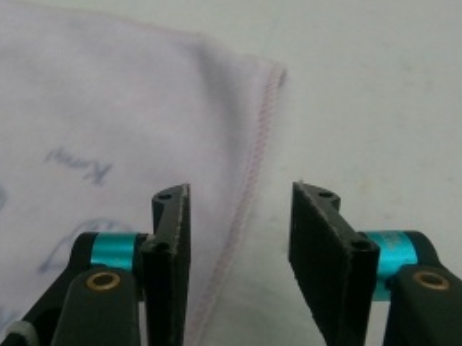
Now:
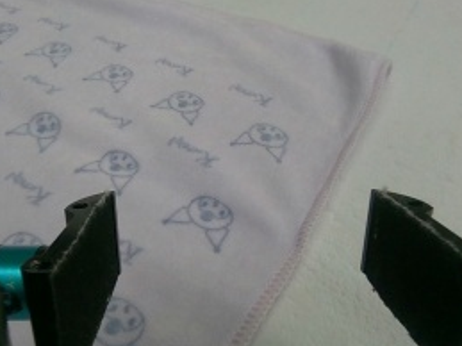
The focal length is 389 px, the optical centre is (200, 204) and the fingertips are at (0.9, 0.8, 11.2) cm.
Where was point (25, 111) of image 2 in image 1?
out of view
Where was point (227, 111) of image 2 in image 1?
[42, 207]
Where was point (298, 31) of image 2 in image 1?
[153, 26]
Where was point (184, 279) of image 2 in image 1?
out of view
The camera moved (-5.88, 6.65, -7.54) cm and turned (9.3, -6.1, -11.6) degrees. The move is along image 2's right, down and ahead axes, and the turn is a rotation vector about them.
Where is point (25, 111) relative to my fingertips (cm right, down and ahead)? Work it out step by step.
In image 1: out of view, so can't triangulate
Depth ≈ 22.2 cm
Right of the camera = (x - centre x) × depth / focal length = (25 - 200) × 22.2 / 389 = -10.0 cm
Down from the camera = (y - centre y) × depth / focal length = (111 - 204) × 22.2 / 389 = -5.3 cm
Offset = (right, down, depth) - fingertips = (-10.0, -5.3, 22.2) - (0.9, 0.8, 11.2) = (-10.9, -6.1, 11.0) cm
Between the fingers? no
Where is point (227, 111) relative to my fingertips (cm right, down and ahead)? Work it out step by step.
In image 1: (42, 207)
Lens distortion: small
Corrected for the turn = (42, 207) rotated by (-9.3, 6.1, 11.6) degrees = (83, 242)
Shift in x = 83 - 227 = -144 px
Pixels from centre = 83 - 200 = -117 px
Depth = (focal length × move right - pixels from centre × move ahead) / shift = (389 × (-5.88) - (-117) × (-7.54)) / (-144) = (-2287.32 - 882.18) / (-144) = -3169.5 / (-144) = 22.0 cm
Right of the camera = (x - centre x) × depth / focal length = (227 - 200) × 22.0 / 389 = 1.5 cm
Down from the camera = (y - centre y) × depth / focal length = (111 - 204) × 22.0 / 389 = -5.3 cm
Offset = (right, down, depth) - fingertips = (1.5, -5.3, 22.0) - (0.9, 0.8, 11.2) = (0.6, -6.1, 10.8) cm
Between the fingers? no
